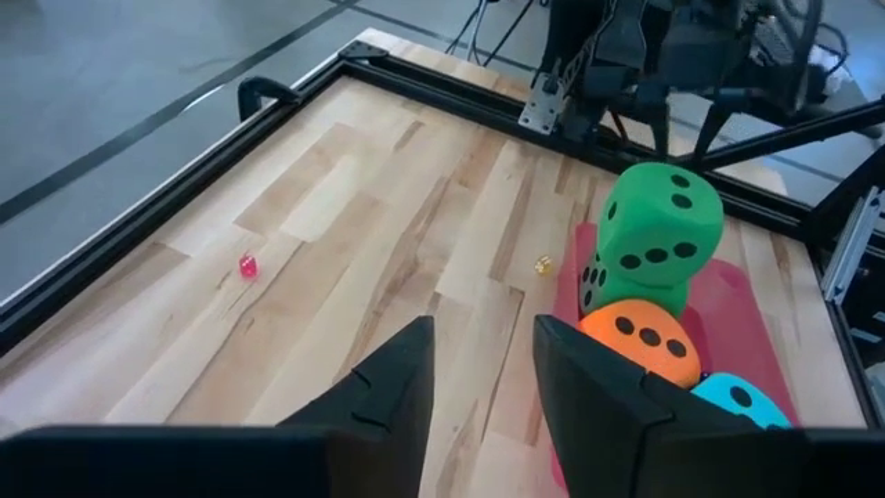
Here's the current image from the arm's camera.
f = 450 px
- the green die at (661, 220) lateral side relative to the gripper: right
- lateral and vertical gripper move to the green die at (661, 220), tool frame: right: 15.2 centimeters, then down: 3.6 centimeters
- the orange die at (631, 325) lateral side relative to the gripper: right
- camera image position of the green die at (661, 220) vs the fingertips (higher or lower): higher
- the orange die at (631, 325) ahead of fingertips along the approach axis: 22.6 centimeters
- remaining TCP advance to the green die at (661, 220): 22.9 centimeters
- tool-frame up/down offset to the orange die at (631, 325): down: 12.4 centimeters
